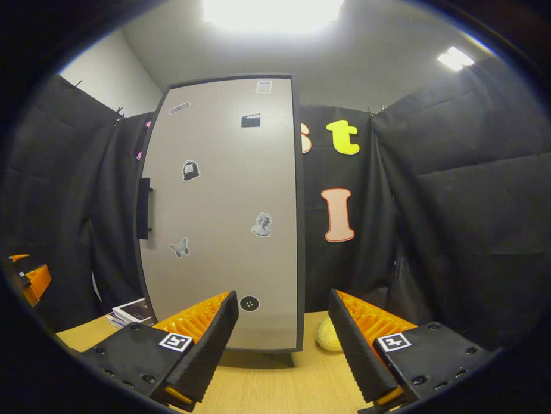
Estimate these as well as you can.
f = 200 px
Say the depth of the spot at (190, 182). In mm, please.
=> 376 millimeters, roughly.
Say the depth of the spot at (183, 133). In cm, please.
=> It's about 39.2 centimeters away.
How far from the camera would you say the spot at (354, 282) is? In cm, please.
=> The depth is 84.8 centimeters.
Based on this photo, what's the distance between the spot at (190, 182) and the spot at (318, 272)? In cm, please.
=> It's about 86.7 centimeters.
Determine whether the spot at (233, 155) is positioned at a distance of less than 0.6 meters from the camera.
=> Yep
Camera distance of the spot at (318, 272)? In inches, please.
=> Looks like 38.2 inches.
